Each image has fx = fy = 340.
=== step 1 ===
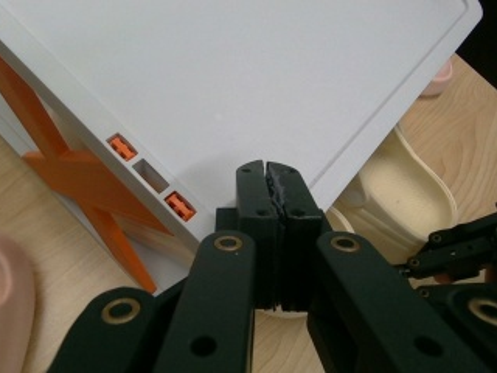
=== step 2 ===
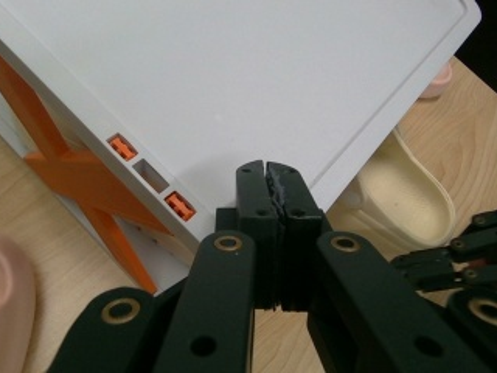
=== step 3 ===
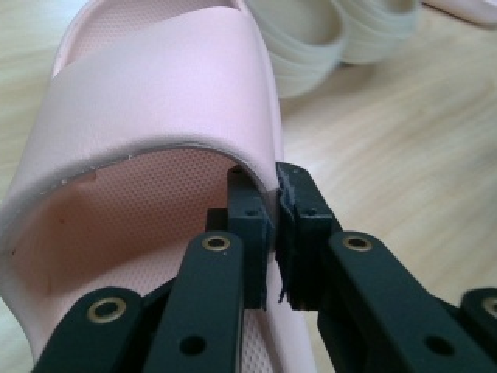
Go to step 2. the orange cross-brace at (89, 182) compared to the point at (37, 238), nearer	orange cross-brace at (89, 182)
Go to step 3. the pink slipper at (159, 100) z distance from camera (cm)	10
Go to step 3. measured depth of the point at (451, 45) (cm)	41
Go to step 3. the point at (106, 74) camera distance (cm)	11
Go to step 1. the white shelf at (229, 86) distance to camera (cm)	13
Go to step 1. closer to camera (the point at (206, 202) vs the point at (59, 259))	point at (206, 202)
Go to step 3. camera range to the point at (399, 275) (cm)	6
